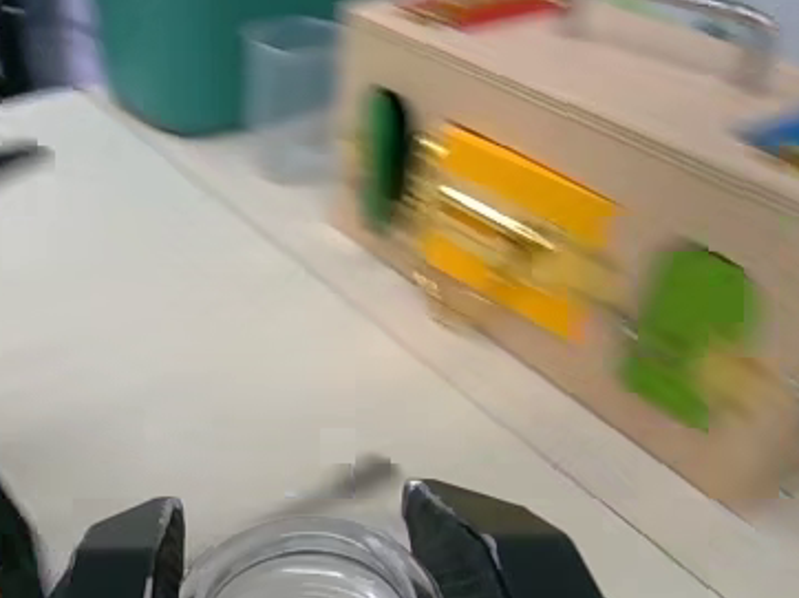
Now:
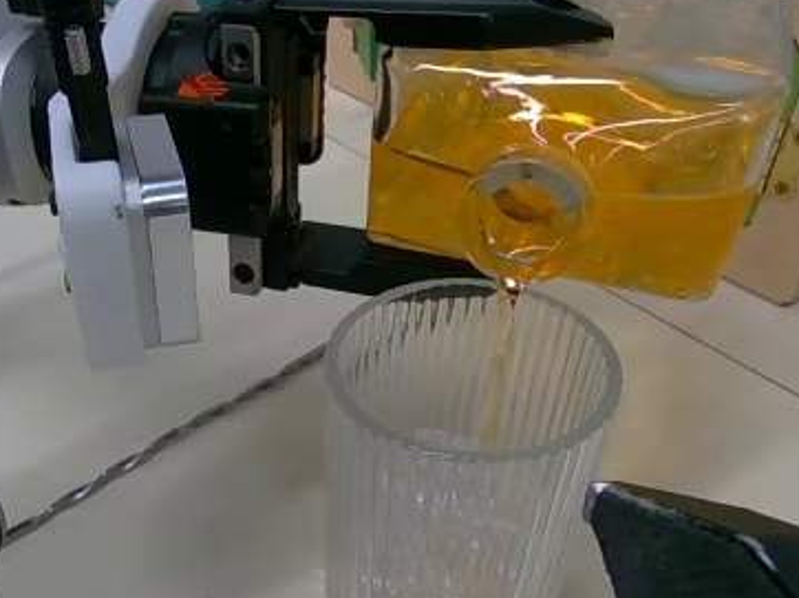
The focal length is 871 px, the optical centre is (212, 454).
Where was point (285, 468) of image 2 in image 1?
out of view
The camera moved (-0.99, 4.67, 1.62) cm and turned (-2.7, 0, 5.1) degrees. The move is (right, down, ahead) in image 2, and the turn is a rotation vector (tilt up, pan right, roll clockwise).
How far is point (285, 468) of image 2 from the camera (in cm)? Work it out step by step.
In image 1: out of view, so can't triangulate
Estimated depth ≈ 30.7 cm
